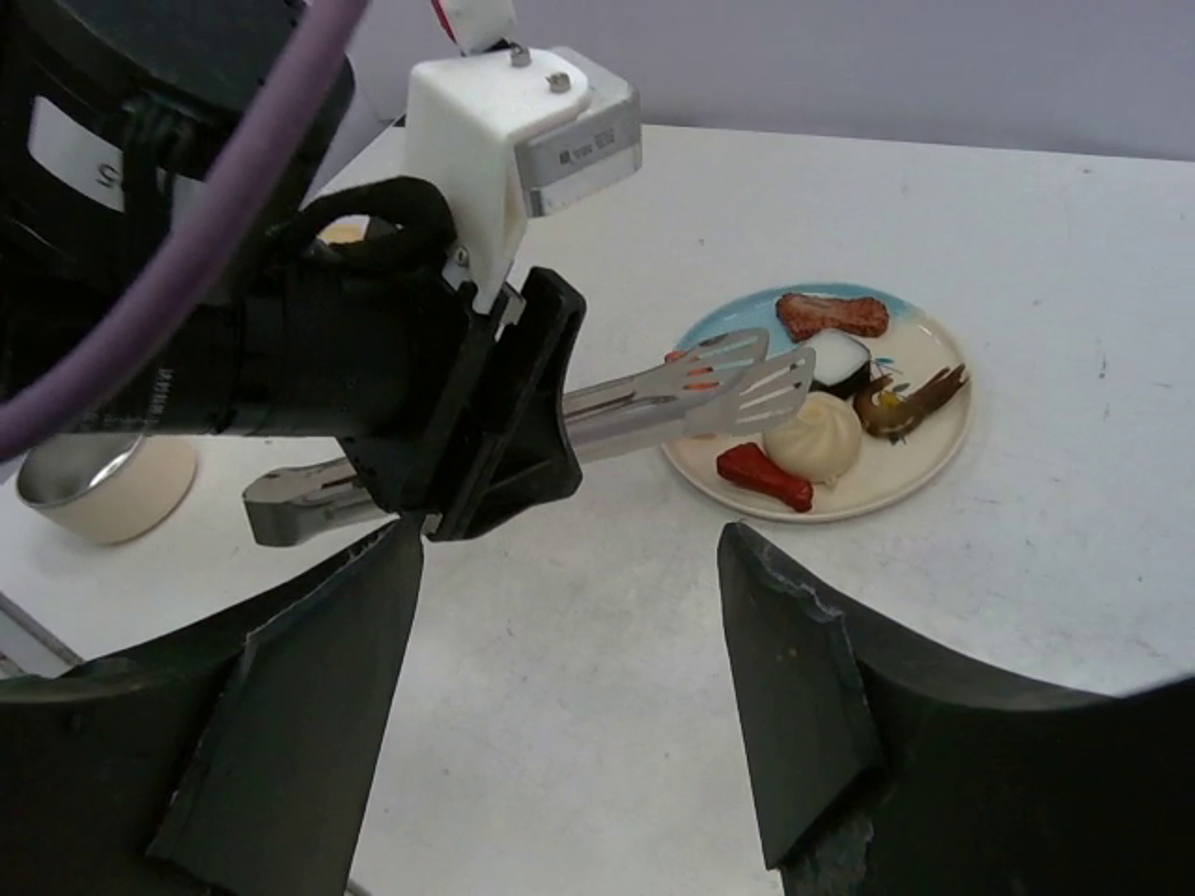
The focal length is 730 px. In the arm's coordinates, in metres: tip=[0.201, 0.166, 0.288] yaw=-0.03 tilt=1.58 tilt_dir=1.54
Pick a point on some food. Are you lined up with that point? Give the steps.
Food: pixel (744, 465)
Going straight down, the gripper lands at: (731, 845)
Error right in the image ≈ 0.034 m
Error up in the image ≈ 0.205 m
Image right, in the arm's axes = (cos(yaw), sin(yaw)) = (cos(-0.03), sin(-0.03)) = (1.000, -0.030)
Image up, in the arm's axes = (-sin(yaw), cos(yaw)) = (0.030, 1.000)
Move = error right × image right + error up × image up = 0.034 × (1.000, -0.030) + 0.205 × (0.030, 1.000) = (0.040, 0.204) m
Goal = tip + move = (0.201, 0.166) + (0.040, 0.204) = (0.241, 0.370) m
Length of the move = √(0.040² + 0.204²) = 0.208 m
Lined up (within 0.02 m)? 0.208 ≥ 0.02, so no
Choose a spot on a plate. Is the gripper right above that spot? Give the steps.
Plate: pixel (919, 346)
Going straight down, the gripper lands at: (731, 845)
Error right in the image ≈ 0.164 m
Error up in the image ≈ 0.302 m
Image right, in the arm's axes = (cos(yaw), sin(yaw)) = (cos(-0.03), sin(-0.03)) = (1.000, -0.030)
Image up, in the arm's axes = (-sin(yaw), cos(yaw)) = (0.030, 1.000)
Move = error right × image right + error up × image up = 0.164 × (1.000, -0.030) + 0.302 × (0.030, 1.000) = (0.173, 0.297) m
Goal = tip + move = (0.201, 0.166) + (0.173, 0.297) = (0.374, 0.463) m
Length of the move = √(0.173² + 0.297²) = 0.344 m
Lined up (within 0.02 m)? 0.344 ≥ 0.02, so no
